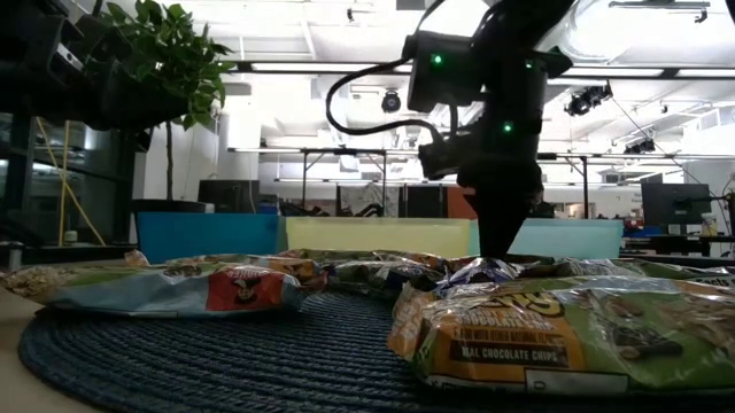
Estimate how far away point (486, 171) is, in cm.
28.5
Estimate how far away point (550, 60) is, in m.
0.35
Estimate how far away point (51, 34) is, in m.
0.31
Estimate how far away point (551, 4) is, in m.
0.34
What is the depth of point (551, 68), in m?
0.36
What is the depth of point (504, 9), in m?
0.33
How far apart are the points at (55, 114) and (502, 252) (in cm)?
46.3
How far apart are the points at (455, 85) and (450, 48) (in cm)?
3.4
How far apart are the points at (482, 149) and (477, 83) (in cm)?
6.1
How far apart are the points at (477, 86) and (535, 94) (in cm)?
5.3
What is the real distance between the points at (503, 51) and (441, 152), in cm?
13.6
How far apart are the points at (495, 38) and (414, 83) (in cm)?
8.6
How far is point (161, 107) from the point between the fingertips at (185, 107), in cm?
2.3
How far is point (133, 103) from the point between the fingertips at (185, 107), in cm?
4.7
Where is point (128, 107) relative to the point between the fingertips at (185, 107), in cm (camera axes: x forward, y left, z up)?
-2.6, 4.5, -0.7
